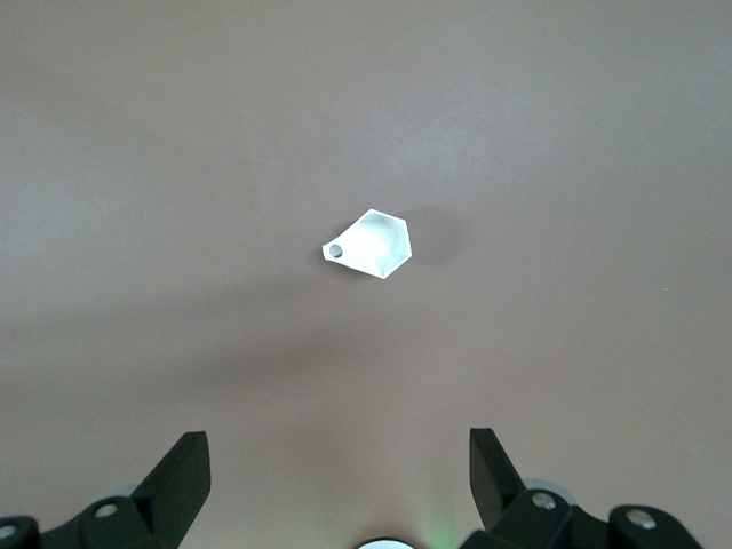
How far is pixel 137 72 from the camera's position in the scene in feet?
2.000

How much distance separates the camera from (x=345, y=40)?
59.9cm

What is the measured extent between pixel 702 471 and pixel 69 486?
1021 mm

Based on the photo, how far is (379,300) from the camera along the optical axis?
660 mm

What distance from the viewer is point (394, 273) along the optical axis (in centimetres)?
65.3

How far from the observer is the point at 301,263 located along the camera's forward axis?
65.2cm

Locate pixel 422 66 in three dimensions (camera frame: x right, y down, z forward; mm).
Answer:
(74, -287, 603)

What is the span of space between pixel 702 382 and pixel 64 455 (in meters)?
1.012

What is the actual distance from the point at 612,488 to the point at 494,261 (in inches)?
16.61

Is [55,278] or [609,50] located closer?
[609,50]

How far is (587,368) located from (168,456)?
26.48 inches

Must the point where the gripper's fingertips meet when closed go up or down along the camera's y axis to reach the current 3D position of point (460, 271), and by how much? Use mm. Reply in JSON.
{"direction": "up", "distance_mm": 67}

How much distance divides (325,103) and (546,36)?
0.313 metres

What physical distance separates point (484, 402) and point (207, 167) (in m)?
0.541

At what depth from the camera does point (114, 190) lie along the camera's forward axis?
2.088 ft

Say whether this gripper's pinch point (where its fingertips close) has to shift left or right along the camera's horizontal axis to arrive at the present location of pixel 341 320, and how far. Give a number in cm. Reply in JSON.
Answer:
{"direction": "left", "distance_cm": 3.0}

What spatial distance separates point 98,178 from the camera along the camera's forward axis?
2.081 feet

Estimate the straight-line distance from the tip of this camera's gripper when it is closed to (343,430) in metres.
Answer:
0.562

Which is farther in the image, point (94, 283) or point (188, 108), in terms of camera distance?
point (94, 283)

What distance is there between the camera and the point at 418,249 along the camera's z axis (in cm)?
64.7

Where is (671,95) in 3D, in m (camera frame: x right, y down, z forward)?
(0.418, -0.250, 0.604)

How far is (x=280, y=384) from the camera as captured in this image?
0.683 m

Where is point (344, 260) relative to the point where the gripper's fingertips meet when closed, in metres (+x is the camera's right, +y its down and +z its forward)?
(-0.024, -0.083, 0.471)

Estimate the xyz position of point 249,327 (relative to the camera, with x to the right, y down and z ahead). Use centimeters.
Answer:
(-18.0, 7.8, 66.9)
